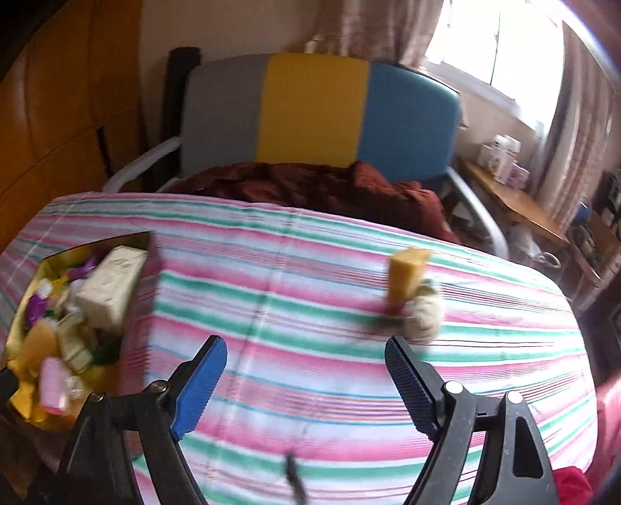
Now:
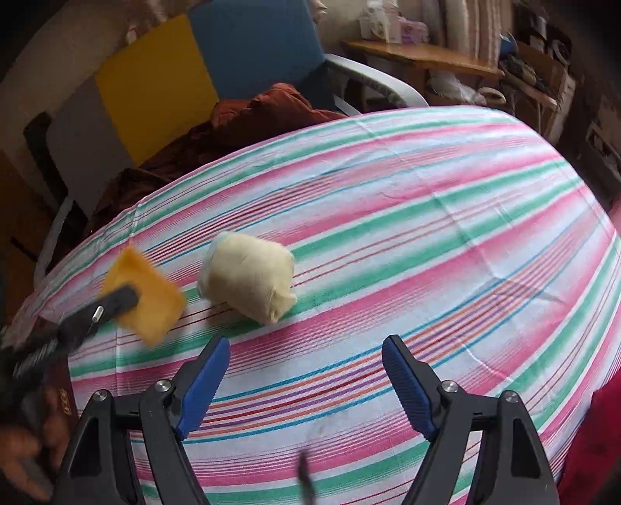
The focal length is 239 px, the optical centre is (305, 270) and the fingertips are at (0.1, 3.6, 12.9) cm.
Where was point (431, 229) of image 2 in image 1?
[488, 345]
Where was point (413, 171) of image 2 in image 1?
[491, 306]
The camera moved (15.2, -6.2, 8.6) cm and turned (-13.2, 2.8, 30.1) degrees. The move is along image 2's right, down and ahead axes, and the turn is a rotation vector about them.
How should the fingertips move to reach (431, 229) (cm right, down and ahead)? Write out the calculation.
Same point in image 1: (488, 345)
Lens distortion: too large to triangulate
Depth by eye ≈ 19.0 cm
Right of the camera ≈ 11.3 cm
Down from the camera ≈ -3.7 cm
From the fingertips = (right, down, depth) - fingertips = (11.3, -3.7, 19.0) - (0.1, 3.6, 12.9) = (11.2, -7.3, 6.1) cm
Between the fingers? no
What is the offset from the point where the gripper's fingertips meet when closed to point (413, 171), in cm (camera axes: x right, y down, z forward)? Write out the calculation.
Same point in image 1: (491, 306)
Lens distortion: too large to triangulate
Depth by eye ≈ 22.7 cm
Right of the camera ≈ 11.9 cm
Down from the camera ≈ -11.0 cm
From the fingertips = (right, down, depth) - fingertips = (11.9, -11.0, 22.7) - (0.1, 3.6, 12.9) = (11.8, -14.6, 9.8) cm
Between the fingers? no
